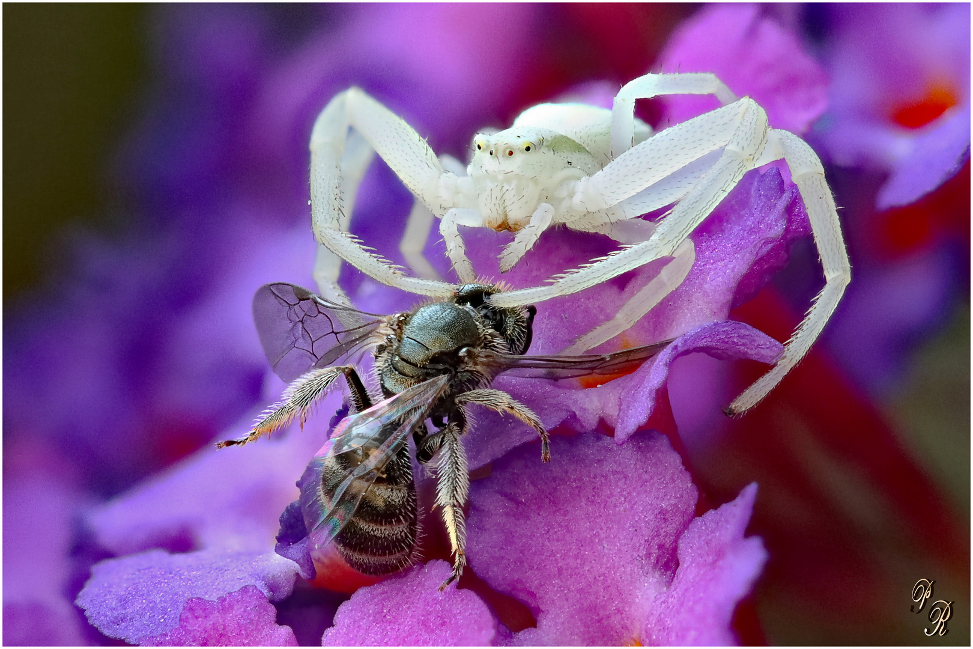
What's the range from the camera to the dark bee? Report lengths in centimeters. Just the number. 3.4
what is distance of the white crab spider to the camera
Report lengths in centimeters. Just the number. 4.3
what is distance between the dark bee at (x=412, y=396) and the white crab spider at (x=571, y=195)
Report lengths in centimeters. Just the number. 1.3
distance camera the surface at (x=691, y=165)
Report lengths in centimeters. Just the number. 4.4
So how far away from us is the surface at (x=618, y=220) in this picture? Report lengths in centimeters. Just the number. 4.4
